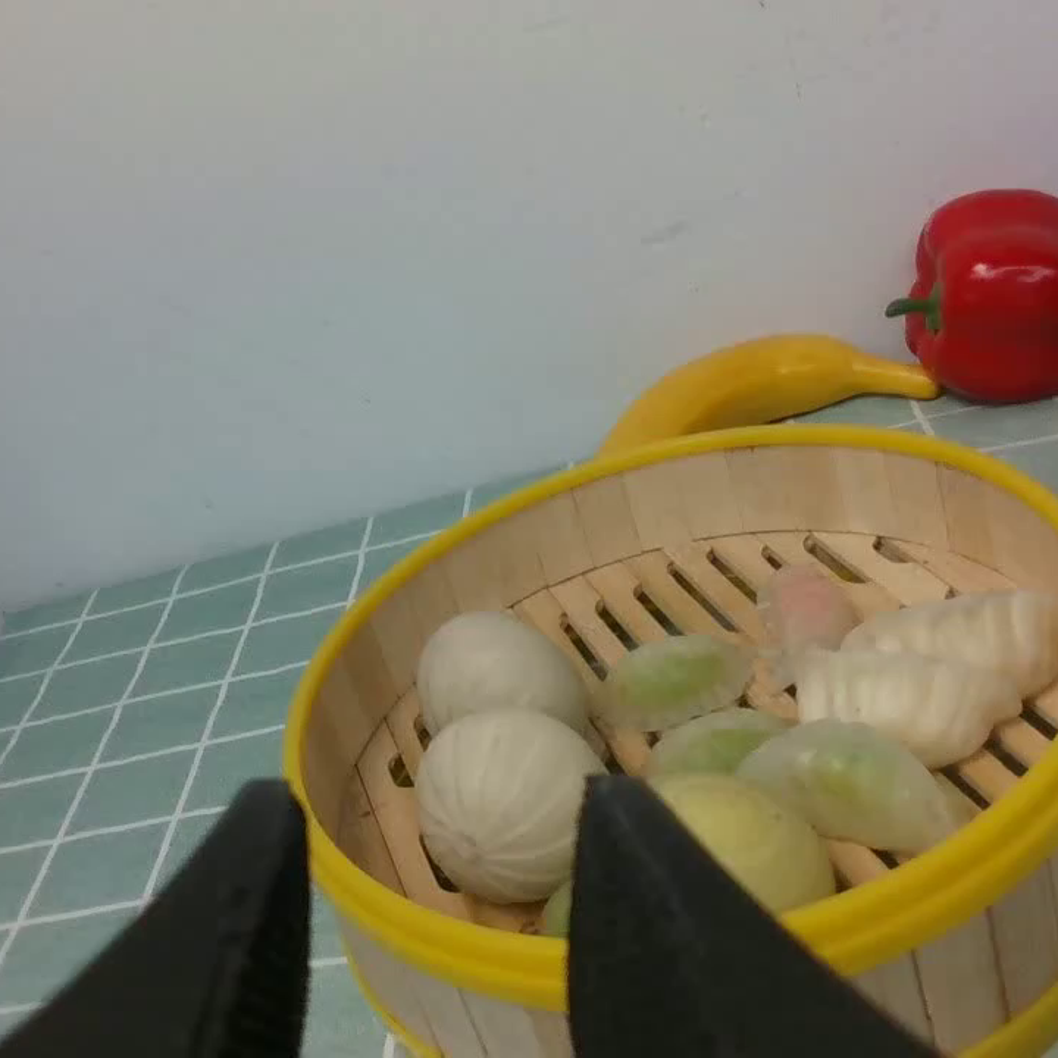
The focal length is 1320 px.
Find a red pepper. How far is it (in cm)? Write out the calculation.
Position in the image: (1023, 332)
Endpoints: (980, 191), (1040, 397)
Span in the image = sqrt((1040 - 980)**2 + (397 - 191)**2) = 215 px
Real span ~ 8.0 cm
Distance from the camera = focal length * real span / span in the image = 1320 * 8.0 / 215 = 49.1 cm
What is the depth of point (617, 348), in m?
0.568
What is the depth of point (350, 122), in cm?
52.7
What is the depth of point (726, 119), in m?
0.517
